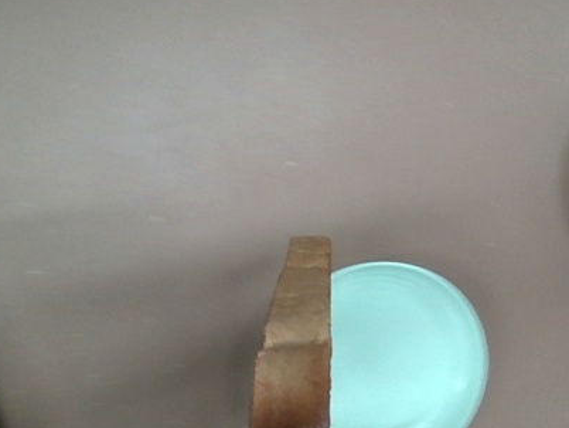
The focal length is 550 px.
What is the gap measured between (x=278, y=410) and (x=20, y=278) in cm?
39.0

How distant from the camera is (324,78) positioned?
468 mm

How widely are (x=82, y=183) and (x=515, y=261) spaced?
385 millimetres

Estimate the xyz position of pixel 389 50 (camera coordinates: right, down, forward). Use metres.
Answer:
(0.090, -0.138, 0.471)

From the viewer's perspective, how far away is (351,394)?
0.482m

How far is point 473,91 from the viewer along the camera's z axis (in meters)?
0.481

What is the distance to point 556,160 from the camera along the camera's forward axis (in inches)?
19.37

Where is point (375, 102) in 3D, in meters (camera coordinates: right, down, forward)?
(0.079, -0.094, 0.473)

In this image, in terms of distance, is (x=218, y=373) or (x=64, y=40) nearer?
(x=64, y=40)

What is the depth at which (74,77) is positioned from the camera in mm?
449

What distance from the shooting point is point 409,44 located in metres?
0.473

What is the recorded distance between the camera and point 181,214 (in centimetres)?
46.4

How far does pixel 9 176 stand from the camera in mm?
449

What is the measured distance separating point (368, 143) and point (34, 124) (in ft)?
0.881

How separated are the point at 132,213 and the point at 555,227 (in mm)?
380
